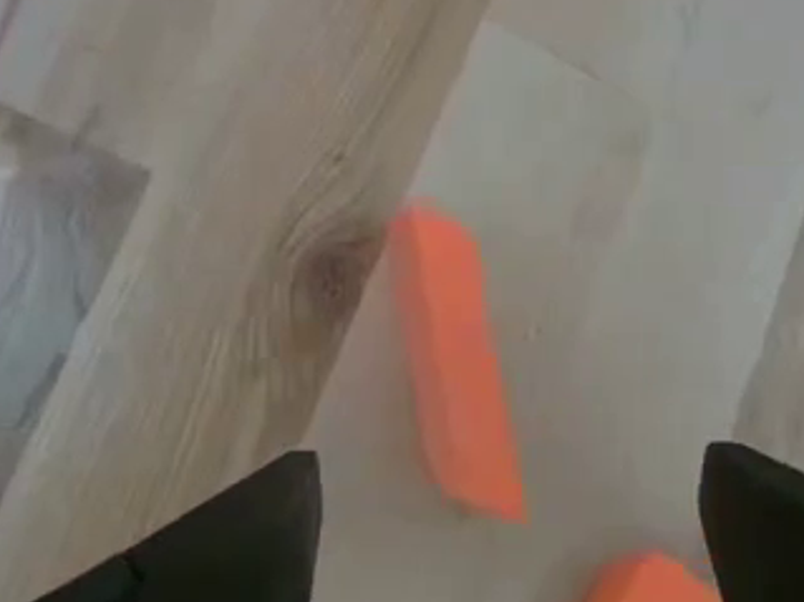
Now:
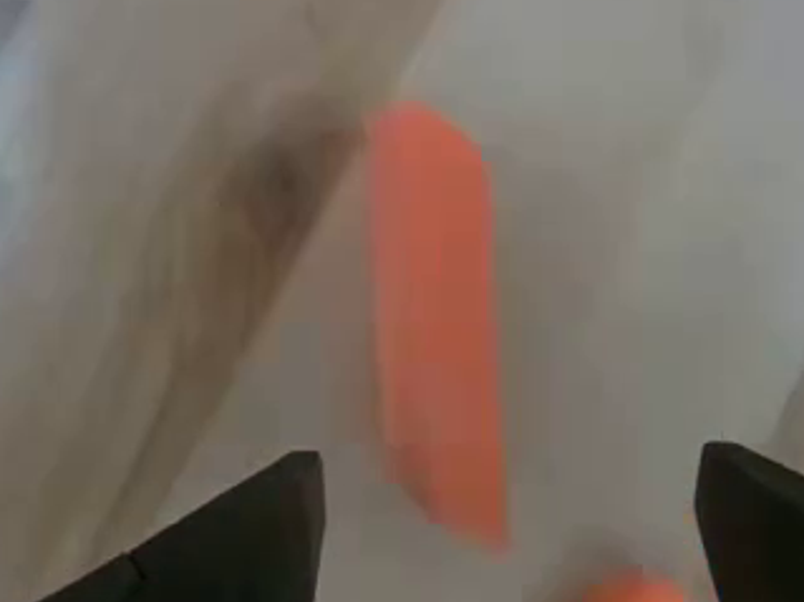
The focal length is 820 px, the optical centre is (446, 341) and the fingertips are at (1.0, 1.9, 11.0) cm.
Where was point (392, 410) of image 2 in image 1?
[428, 429]
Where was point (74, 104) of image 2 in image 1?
[184, 237]
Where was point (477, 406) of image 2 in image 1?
[490, 416]
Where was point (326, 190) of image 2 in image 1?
[364, 278]
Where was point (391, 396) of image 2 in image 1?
[426, 418]
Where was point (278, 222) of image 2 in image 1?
[332, 306]
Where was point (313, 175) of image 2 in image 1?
[355, 269]
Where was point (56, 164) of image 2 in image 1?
[174, 279]
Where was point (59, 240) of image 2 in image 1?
[179, 331]
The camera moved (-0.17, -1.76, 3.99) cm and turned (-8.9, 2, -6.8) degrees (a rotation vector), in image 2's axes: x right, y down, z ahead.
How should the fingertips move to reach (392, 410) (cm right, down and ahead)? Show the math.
Match in image 1: (428, 429)
Lens distortion: small
Corrected for the turn = (428, 429) rotated by (8.9, -2, 6.8) degrees = (397, 297)
Disparity in y = 297 - 410 = -113 px
Pixels from centre = 297 - 341 = -44 px
Depth = (focal length * move down - pixels from centre * move ahead) / disparity = (820 * (-1.76) - (-44) * 3.99) / (-113) = (-1443.2 - (-175.56)) / (-113) = -1267.64 / (-113) = 11.2 cm
Right of the camera = (x - centre x) * depth / focal length = (392 - 446) * 11.2 / 820 = -0.7 cm
Down from the camera = (y - centre y) * depth / focal length = (410 - 341) * 11.2 / 820 = 0.9 cm
From the fingertips = (right, down, depth) - fingertips = (-0.7, 0.9, 11.2) - (1.0, 1.9, 11.0) = (-1.7, -1.0, 0.2) cm
Between the fingers? maybe
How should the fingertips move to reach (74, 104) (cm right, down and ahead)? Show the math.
Match in image 1: (184, 237)
Lens distortion: small
Corrected for the turn = (184, 237) rotated by (8.9, -2, 6.8) degrees = (165, 68)
Disparity in x = 165 - 74 = 91 px
Pixels from centre = 165 - 446 = -281 px
Depth = (focal length * move right - pixels from centre * move ahead) / disparity = (820 * (-0.17) - (-281) * 3.99) / 91 = (-139.4 - (-1121.19)) / 91 = 981.79 / 91 = 10.8 cm
Right of the camera = (x - centre x) * depth / focal length = (74 - 446) * 10.8 / 820 = -4.9 cm
Down from the camera = (y - centre y) * depth / focal length = (104 - 341) * 10.8 / 820 = -3.1 cm
From the fingertips = (right, down, depth) - fingertips = (-4.9, -3.1, 10.8) - (1.0, 1.9, 11.0) = (-5.9, -5.0, -0.2) cm
Between the fingers? no
